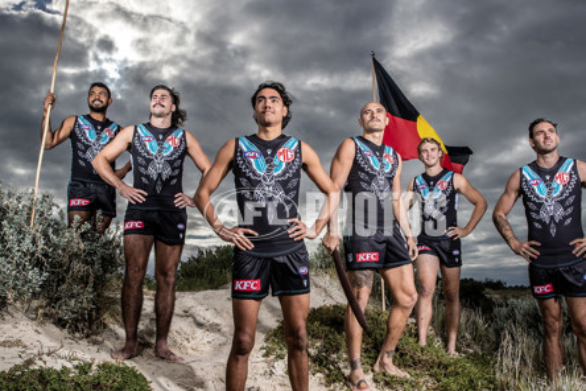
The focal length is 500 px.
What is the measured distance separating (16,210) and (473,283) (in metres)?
9.68

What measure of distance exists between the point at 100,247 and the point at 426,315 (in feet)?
14.2

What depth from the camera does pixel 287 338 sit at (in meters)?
3.95

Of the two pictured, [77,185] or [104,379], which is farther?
[77,185]

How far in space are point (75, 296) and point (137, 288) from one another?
3.25ft

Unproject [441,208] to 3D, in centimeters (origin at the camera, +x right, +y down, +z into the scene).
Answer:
(202, 17, 664)

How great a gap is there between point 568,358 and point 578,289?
9.73ft

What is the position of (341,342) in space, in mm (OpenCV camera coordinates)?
(565, 1721, 5727)

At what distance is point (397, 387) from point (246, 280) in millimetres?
2325

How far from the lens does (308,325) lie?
6.07 m

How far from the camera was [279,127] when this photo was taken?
431 cm

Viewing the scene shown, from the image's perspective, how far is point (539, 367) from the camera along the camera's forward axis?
6.52 m

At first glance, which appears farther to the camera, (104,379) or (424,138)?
(424,138)

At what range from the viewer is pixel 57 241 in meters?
6.21

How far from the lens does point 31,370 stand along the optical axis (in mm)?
4612

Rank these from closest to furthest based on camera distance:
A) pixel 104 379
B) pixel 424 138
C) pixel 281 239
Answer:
pixel 281 239 < pixel 104 379 < pixel 424 138

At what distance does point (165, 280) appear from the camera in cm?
585

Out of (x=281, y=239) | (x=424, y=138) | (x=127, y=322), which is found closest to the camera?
(x=281, y=239)

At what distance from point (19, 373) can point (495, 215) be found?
514 centimetres

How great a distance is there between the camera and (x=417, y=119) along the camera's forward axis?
806 centimetres

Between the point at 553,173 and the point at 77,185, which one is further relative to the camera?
the point at 77,185

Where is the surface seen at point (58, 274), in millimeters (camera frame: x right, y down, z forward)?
(-2874, 973, 6309)

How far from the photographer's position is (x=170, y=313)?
606 centimetres
